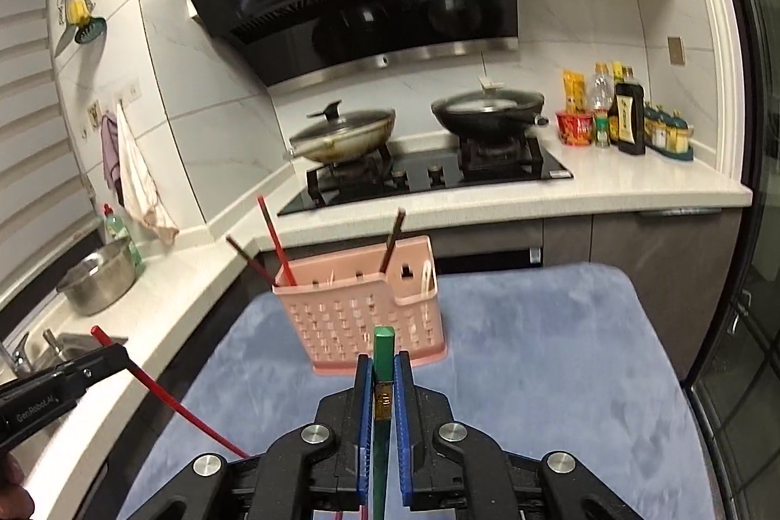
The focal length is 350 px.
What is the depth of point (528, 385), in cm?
37.3
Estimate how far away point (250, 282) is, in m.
0.809
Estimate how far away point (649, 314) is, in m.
0.766
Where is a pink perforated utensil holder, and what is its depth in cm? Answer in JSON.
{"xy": [340, 298], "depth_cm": 38.8}
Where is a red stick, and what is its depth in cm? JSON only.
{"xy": [280, 253], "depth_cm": 43.0}
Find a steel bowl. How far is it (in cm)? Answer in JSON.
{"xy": [105, 275], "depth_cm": 66.7}
